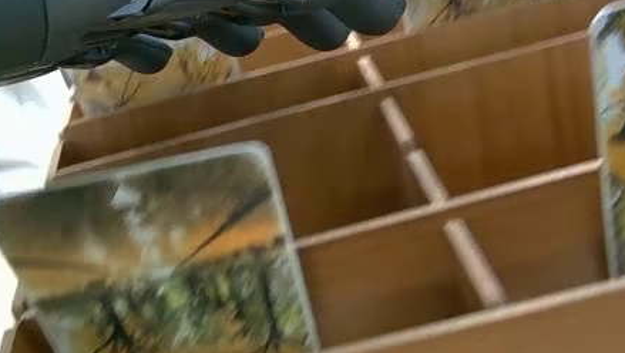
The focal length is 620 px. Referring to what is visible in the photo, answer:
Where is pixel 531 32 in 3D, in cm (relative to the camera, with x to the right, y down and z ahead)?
(6.8, -4.5, 20.4)

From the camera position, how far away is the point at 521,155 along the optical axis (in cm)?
19.1

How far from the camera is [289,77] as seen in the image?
0.649 feet

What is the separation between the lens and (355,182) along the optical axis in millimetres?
185

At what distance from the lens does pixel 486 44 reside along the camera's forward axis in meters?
0.203

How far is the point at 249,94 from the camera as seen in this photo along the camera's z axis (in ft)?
0.647

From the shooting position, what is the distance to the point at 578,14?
0.670 ft

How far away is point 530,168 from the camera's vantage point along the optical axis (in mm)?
193

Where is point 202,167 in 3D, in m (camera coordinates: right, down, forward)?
(-0.018, -0.002, 0.102)

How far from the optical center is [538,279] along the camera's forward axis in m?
0.147

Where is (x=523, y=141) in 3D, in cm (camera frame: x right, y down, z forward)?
(6.1, -1.0, 19.0)

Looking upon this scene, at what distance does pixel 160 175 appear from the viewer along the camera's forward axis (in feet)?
0.333

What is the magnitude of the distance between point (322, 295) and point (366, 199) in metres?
0.055
